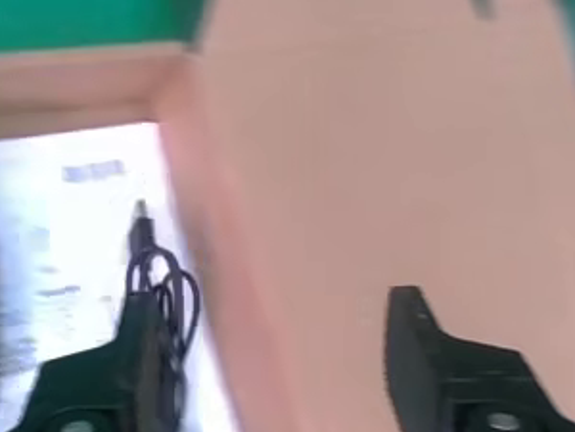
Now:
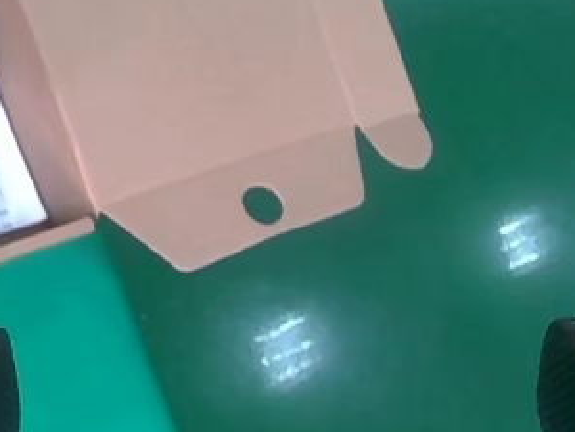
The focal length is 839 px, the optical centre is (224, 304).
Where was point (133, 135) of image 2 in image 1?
out of view
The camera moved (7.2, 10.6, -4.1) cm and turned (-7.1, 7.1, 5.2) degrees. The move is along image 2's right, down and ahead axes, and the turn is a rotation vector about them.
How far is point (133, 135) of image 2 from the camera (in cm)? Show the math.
Match in image 1: out of view, so can't triangulate
Estimated depth ≈ 44.4 cm
